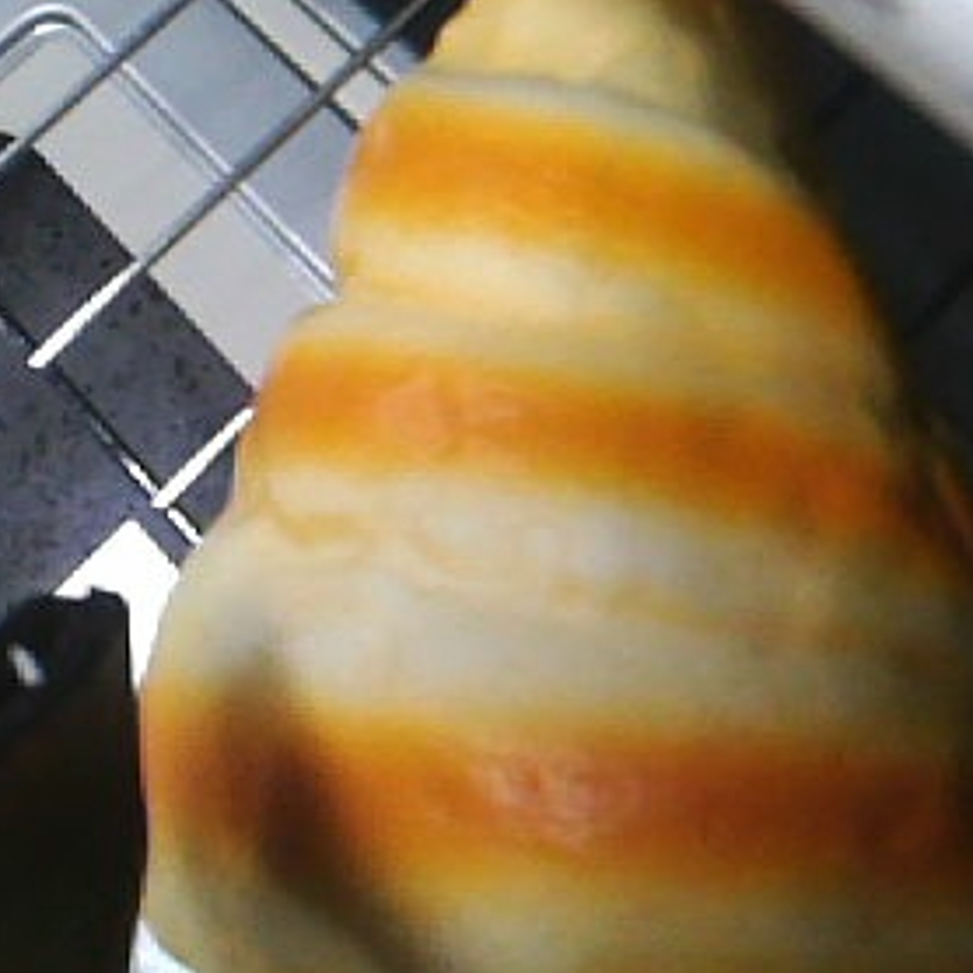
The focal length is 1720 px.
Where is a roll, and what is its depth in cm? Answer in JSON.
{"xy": [593, 488], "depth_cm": 13.0}
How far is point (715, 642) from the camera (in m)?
0.123
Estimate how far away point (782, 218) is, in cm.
15.0
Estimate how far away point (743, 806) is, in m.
0.118
